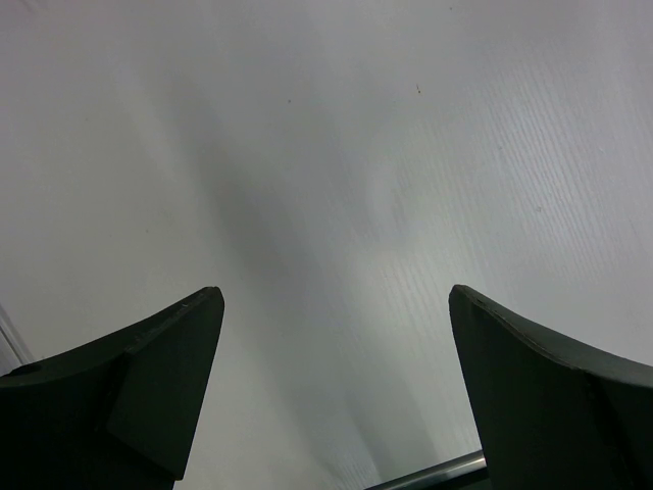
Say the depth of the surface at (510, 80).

0.26 meters

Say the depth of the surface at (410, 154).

0.27 meters

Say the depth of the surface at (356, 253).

0.28 meters

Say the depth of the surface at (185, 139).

0.27 meters

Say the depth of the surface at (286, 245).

0.28 meters

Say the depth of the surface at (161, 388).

0.10 meters

